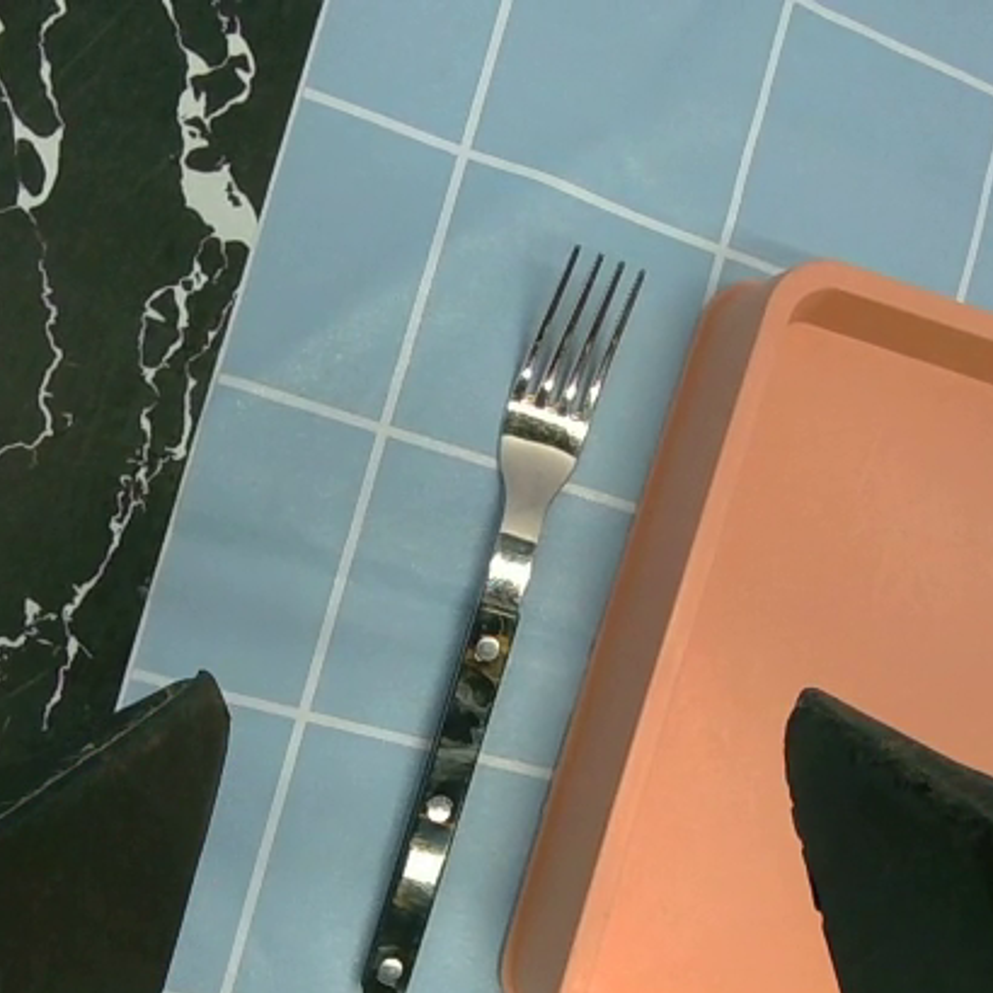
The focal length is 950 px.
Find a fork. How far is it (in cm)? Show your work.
Location: (558, 386)
Edge pixels: (361, 984), (602, 258)
Apparent size = √((602 - 361)² + (984 - 258)²) = 765 px
Physical size ≈ 21.5 cm
Depth = focal length · physical size / apparent size = 950 · 21.5 / 765 = 26.7 cm
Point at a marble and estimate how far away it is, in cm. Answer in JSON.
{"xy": [8, 192], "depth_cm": 24.1}
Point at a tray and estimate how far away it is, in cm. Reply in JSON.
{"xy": [940, 514], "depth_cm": 28.3}
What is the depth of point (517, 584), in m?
0.264
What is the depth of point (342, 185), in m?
0.259
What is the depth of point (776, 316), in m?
0.247
